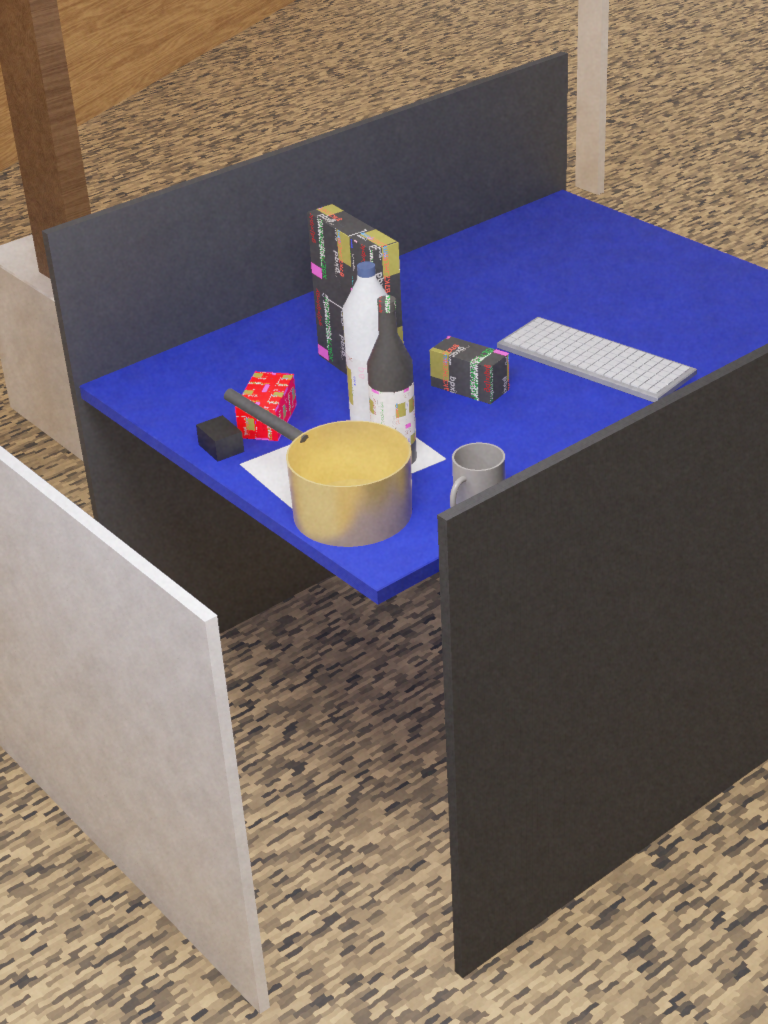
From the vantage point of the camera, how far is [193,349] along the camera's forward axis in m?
3.16

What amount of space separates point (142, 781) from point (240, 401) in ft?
2.15

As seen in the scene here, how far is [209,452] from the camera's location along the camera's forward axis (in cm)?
283.6

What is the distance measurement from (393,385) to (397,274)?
0.902 feet

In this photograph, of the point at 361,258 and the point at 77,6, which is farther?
the point at 77,6

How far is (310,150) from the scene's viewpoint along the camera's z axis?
319.2 centimetres

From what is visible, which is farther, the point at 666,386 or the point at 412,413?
the point at 666,386

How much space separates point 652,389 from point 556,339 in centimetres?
25.4

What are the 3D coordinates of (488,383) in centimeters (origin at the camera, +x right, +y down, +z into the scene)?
(18.6, -22.9, 291.0)

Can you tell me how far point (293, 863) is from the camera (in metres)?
3.01

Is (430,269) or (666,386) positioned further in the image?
(430,269)

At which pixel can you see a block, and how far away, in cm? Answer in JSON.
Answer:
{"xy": [220, 438], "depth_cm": 280.2}

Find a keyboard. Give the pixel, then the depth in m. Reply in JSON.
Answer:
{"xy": [597, 359], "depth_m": 3.015}

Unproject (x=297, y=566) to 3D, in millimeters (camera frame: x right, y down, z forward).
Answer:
(-193, 122, 3655)

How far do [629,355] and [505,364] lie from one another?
9.99 inches

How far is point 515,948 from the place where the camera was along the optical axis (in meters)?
2.81

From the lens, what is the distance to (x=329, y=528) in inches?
101.31

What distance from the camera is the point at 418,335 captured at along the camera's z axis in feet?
10.38

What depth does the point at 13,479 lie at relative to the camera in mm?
2637
